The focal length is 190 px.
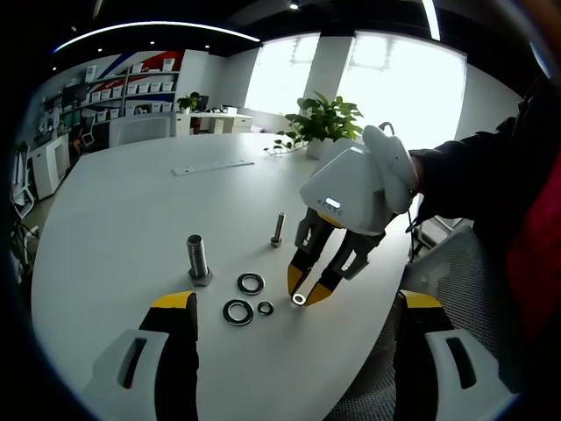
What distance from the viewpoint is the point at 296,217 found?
40.7cm

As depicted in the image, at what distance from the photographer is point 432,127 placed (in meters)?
1.844

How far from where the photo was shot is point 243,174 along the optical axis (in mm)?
550

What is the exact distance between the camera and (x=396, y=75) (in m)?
1.879

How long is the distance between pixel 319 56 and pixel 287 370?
3.763m

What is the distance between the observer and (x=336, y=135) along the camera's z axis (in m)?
0.828

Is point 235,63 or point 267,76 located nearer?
point 267,76

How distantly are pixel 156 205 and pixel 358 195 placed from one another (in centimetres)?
38.4

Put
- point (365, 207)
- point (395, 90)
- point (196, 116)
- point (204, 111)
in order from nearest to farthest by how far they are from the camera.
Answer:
point (365, 207) < point (395, 90) < point (196, 116) < point (204, 111)

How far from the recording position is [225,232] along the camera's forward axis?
30.7 cm

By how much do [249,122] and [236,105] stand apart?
1456 mm

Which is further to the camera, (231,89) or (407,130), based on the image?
(231,89)

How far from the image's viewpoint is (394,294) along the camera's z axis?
0.264 metres

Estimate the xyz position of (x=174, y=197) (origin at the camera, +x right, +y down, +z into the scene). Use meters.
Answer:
(-0.260, -0.039, 0.357)

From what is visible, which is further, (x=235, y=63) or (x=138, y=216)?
(x=235, y=63)

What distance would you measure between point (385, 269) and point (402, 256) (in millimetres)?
92

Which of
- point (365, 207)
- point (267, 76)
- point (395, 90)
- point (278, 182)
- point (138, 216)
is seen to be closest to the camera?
point (365, 207)

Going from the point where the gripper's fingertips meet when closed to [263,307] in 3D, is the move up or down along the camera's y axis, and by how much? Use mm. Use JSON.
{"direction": "down", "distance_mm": 55}

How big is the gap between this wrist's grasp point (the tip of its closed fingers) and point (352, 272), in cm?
8.8

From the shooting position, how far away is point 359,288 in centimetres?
26.4

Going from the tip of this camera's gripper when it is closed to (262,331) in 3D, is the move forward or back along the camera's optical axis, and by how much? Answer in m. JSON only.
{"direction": "forward", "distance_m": 0.062}

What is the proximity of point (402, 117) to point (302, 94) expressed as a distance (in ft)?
5.911

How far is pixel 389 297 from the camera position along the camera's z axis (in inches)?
10.09

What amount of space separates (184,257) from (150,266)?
57mm

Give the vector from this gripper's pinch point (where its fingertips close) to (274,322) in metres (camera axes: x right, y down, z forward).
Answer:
(-0.022, 0.067, 0.076)

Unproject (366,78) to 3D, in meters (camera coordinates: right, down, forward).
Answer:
(1.208, -2.173, 2.178)

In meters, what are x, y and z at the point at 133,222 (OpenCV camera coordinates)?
(-0.294, 0.013, 0.254)
